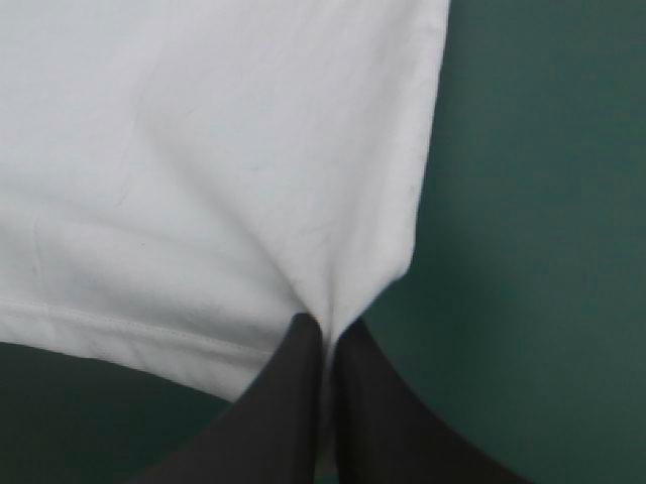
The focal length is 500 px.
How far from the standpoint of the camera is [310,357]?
0.096m

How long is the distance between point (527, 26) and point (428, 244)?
12.7 centimetres

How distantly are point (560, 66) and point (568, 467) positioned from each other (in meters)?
0.208

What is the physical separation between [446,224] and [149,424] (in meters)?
0.214

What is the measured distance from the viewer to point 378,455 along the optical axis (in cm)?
6.6

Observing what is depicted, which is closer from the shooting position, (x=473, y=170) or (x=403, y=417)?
(x=403, y=417)

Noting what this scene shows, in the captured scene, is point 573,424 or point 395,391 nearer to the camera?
point 395,391

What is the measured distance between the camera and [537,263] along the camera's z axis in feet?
0.862

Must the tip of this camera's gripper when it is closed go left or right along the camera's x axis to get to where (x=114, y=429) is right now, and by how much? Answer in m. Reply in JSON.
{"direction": "left", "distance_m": 0.130}

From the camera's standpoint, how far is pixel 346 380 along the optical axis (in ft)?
0.297

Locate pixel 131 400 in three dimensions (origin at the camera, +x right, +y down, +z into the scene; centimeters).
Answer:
(-11.7, 11.2, 30.9)

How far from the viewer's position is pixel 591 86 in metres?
0.259

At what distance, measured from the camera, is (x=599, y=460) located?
25.5cm

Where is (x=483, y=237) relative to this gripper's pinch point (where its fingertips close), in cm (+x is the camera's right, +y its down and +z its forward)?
(8.6, -2.2, 14.6)

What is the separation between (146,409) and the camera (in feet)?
1.004

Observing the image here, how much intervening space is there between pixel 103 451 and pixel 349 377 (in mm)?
288

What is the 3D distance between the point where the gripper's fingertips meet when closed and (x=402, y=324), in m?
0.163

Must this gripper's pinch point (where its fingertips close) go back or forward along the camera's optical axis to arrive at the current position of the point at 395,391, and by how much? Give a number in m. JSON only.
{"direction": "back", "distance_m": 0.037}

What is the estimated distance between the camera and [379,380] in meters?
0.088

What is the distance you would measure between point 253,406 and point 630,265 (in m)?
0.241

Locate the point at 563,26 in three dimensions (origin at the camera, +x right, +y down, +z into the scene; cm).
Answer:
(12.6, -10.0, 26.3)

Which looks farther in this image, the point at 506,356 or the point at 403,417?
the point at 506,356

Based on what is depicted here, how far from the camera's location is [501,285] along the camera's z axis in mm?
266

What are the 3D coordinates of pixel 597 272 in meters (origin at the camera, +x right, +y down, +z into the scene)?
(0.140, 0.028, 0.256)

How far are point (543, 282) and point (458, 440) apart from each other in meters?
0.216
